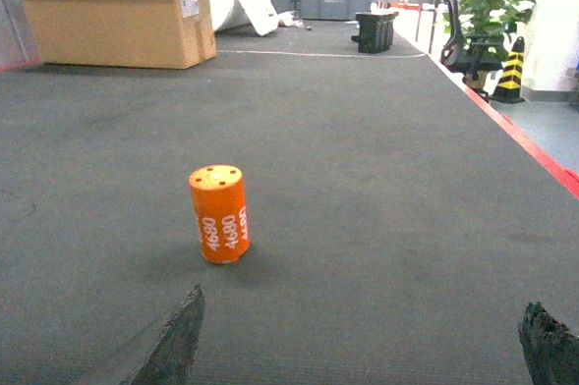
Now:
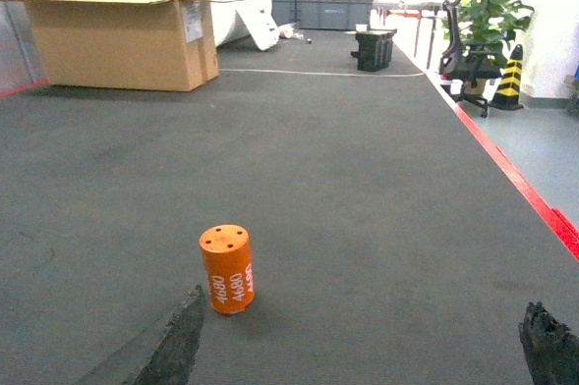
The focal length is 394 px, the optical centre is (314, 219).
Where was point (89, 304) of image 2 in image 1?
[70, 255]
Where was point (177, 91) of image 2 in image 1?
[173, 69]
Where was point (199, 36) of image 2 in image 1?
[195, 13]
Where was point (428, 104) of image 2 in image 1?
[431, 80]
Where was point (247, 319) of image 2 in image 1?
[241, 268]
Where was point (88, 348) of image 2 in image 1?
[67, 295]
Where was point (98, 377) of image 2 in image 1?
on the gripper
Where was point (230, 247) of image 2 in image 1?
[222, 184]
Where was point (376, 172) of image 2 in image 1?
[379, 137]
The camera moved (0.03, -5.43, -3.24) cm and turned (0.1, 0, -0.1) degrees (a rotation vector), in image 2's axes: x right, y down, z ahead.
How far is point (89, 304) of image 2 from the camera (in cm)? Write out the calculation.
Same point in image 1: (70, 255)
Lens distortion: small
Corrected for the turn = (70, 255) rotated by (-0.1, 0, 0.1) degrees = (70, 255)
Shift in y = 255 - 304 = -49 px
Pixels from centre = 255 - 219 = 36 px
Depth = (focal length · move down - pixels from centre · move ahead) / shift = (394 · (-5.43) - 36 · (-3.24)) / (-49) = (-2139.42 - (-116.64)) / (-49) = -2022.78 / (-49) = 41.3 cm
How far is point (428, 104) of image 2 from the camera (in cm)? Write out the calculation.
Same point in image 1: (431, 80)
Lens distortion: small
Corrected for the turn = (431, 80) rotated by (-0.1, 0, 0.1) degrees = (431, 81)
Shift in y = 81 - 104 = -23 px
Pixels from centre = 81 - 219 = -138 px
Depth = (focal length · move down - pixels from centre · move ahead) / shift = (394 · (-5.43) - (-138) · (-3.24)) / (-23) = (-2139.42 - 447.12) / (-23) = -2586.54 / (-23) = 112.5 cm
